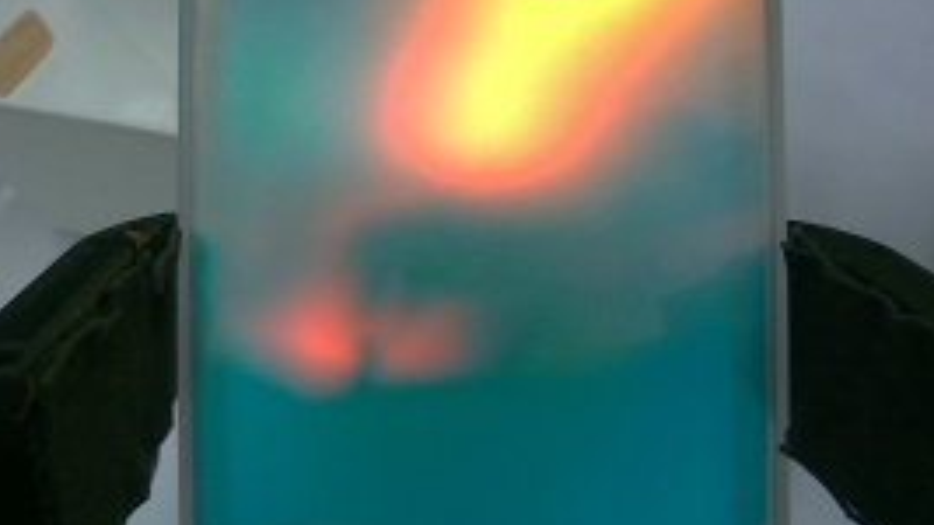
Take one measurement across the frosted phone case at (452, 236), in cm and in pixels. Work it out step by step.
Physical span ≈ 6.7 cm
Opposite edges: (190, 236), (771, 236)
Apparent span = 771 − 190 = 581 px
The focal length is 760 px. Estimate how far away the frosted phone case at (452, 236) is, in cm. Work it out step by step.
Distance = focal length × physical span ÷ apparent span = 760 × 6.7 ÷ 581 = 8.8 cm
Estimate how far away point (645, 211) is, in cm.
8.7
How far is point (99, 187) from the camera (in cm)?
27.4
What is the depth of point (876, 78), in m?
0.312
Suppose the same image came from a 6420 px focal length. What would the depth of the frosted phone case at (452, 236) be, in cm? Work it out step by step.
Distance = focal length × physical span ÷ apparent span = 6420 × 6.7 ÷ 581 = 74.0 cm
